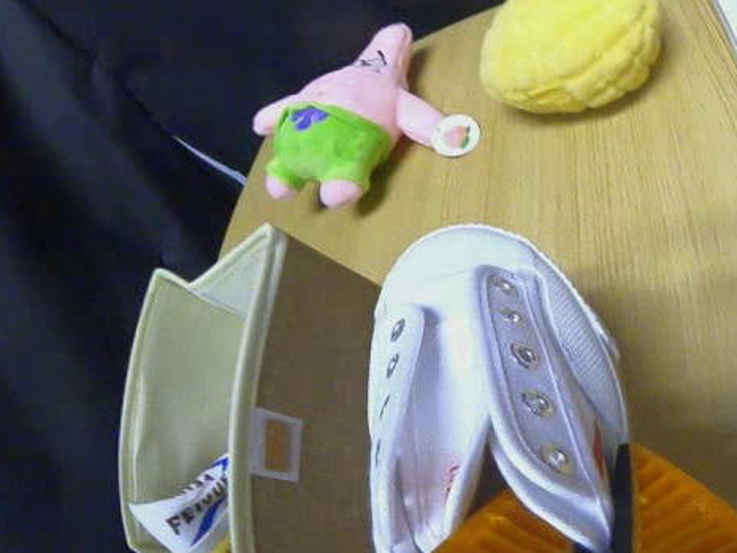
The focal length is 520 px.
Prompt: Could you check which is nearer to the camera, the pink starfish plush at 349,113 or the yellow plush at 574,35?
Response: The nearer one is the yellow plush.

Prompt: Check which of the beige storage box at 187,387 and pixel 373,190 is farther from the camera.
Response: Probably pixel 373,190.

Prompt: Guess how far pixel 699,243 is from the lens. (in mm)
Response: The camera is 293 millimeters from pixel 699,243.

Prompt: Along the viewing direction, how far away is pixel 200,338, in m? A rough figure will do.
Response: Roughly 0.45 meters from the viewpoint.

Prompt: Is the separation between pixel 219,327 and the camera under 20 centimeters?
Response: No.

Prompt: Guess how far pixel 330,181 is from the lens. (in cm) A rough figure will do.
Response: It's about 52 centimeters away.

